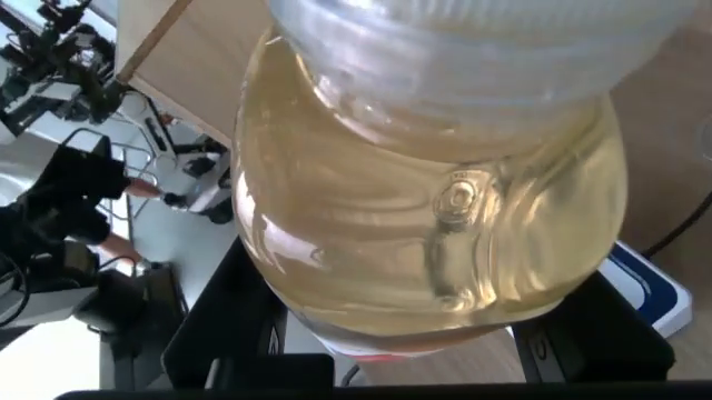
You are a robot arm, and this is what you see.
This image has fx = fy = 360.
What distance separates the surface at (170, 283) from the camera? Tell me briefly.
Roughly 59.9 centimeters.
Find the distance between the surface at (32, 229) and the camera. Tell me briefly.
Its depth is about 47.6 centimeters.
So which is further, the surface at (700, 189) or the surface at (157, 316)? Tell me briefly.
The surface at (157, 316) is further.
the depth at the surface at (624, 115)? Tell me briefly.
Roughly 38.7 centimeters from the viewpoint.
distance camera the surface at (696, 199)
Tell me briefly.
Roughly 32.1 centimeters from the viewpoint.
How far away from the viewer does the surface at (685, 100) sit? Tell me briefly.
Around 36.2 centimeters.
